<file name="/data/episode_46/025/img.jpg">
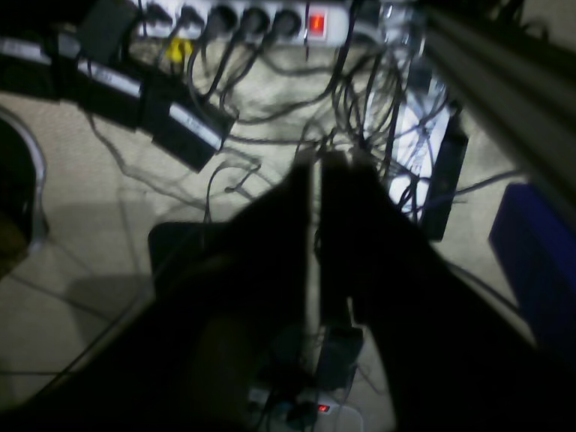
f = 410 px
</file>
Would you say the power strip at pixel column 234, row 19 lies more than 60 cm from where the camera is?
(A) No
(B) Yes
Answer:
(A) No
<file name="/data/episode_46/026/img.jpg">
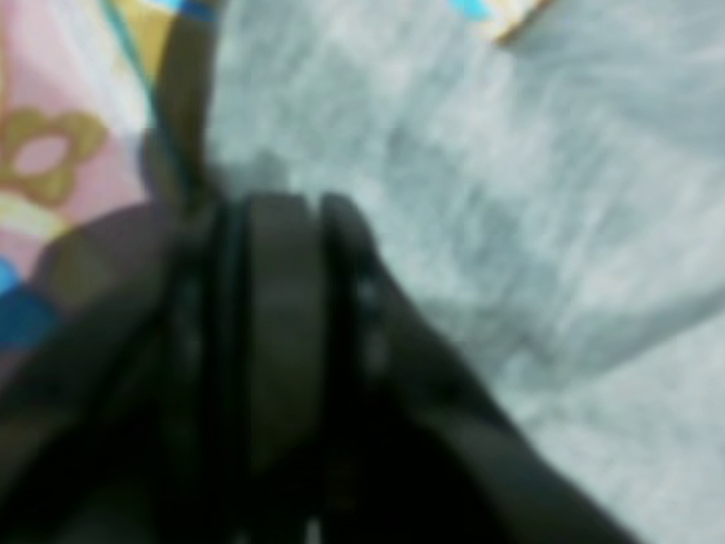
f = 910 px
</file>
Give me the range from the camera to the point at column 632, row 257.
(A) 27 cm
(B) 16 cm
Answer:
(B) 16 cm
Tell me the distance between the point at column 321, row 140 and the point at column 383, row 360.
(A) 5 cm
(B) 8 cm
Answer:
(A) 5 cm
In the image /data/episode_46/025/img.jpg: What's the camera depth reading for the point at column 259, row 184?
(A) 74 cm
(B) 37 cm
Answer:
(A) 74 cm
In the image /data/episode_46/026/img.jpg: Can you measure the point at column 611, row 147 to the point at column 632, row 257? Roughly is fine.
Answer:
2 cm
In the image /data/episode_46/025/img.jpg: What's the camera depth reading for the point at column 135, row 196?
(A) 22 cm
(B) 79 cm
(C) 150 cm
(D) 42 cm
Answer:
(B) 79 cm
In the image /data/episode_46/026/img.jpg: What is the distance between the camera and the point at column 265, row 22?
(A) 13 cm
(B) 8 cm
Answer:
(A) 13 cm
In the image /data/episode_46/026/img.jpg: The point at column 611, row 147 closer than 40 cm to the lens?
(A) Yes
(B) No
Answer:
(A) Yes
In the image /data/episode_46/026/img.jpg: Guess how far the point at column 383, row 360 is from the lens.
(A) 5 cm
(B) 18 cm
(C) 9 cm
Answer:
(C) 9 cm
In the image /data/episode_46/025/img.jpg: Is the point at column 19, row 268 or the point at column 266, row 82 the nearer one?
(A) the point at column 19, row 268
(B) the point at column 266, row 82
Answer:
(B) the point at column 266, row 82
